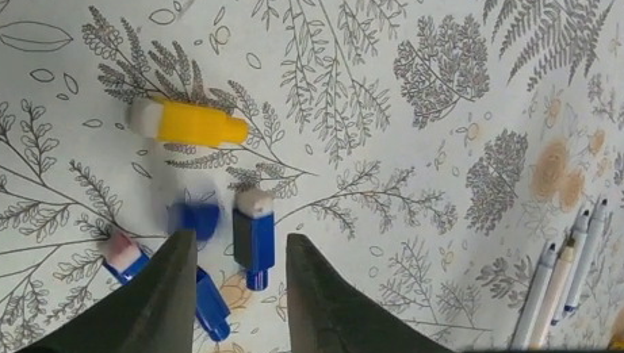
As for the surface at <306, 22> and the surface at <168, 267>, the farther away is the surface at <306, 22>.
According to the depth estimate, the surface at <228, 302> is 23 centimetres from the camera.
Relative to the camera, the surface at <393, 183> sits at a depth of 28 centimetres.
